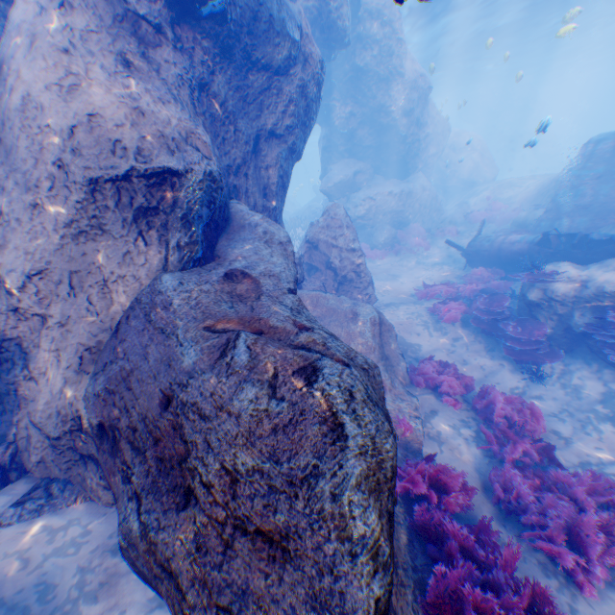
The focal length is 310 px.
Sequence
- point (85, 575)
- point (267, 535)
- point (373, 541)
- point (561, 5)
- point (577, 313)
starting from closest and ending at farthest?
1. point (373, 541)
2. point (267, 535)
3. point (85, 575)
4. point (577, 313)
5. point (561, 5)

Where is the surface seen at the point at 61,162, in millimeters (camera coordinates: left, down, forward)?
(3331, -1955, 4156)

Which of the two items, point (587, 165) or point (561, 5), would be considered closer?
point (587, 165)

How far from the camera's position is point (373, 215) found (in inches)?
741

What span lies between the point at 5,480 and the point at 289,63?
982 centimetres

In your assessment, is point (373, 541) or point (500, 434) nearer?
point (373, 541)

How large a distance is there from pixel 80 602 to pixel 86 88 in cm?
640

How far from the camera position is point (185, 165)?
4590 mm

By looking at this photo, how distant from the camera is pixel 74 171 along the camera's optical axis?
4133 millimetres

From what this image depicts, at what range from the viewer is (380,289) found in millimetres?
14031

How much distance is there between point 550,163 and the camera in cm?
4275

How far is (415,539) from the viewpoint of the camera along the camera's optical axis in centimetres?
379

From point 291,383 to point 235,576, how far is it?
52.9 inches

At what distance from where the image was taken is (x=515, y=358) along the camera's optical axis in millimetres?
8883

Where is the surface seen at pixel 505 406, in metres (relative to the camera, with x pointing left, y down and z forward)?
(-4.39, 2.20, 6.80)

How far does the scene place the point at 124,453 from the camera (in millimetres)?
3098

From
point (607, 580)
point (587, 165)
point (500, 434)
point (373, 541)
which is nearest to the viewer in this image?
point (373, 541)

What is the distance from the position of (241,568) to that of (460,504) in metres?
3.63

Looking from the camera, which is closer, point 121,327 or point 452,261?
point 121,327

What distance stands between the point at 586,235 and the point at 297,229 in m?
18.8

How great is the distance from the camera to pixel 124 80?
467 centimetres

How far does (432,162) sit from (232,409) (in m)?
25.5

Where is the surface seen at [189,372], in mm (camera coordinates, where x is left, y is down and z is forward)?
(1164, 641, 3041)
